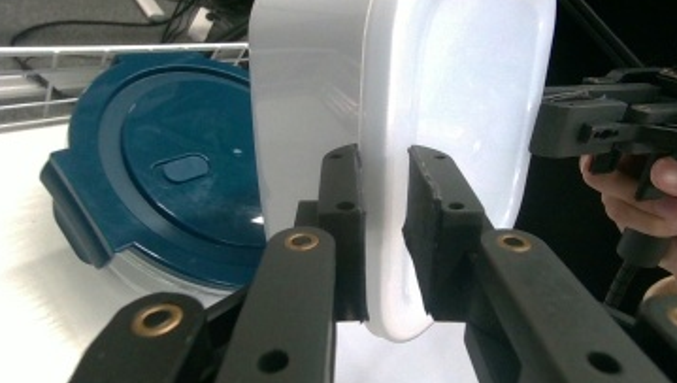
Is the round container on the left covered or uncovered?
covered

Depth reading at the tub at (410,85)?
about 11.1 centimetres

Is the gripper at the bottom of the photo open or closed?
It is partly open, with its jaws on either side of the white plastic tub's edge.

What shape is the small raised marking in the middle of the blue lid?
a rounded oval

